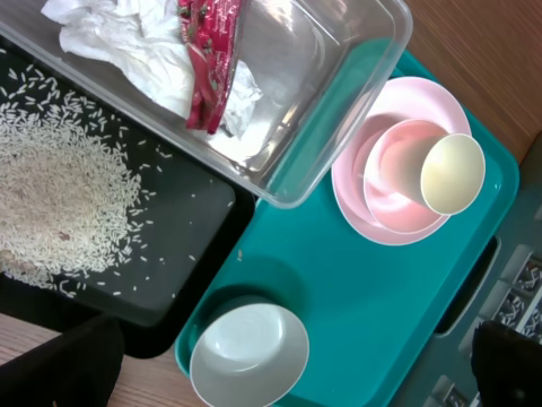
The distance from the camera to the point at column 384, row 340 exceeds that to the point at column 220, row 81 by 17.8 cm.
The distance from the camera to the point at column 293, row 105 exceeds that to the point at column 25, row 88 by 5.9 cm.
The distance from the camera to the point at column 451, row 254 exceeds that to the point at column 238, row 366 by 6.5 cm.
The point at column 274, row 366 has a depth from the camera of 40.0 cm.
Measured in 3D, the distance from the point at column 451, row 254 to the point at column 220, row 81 is 37.0 cm.
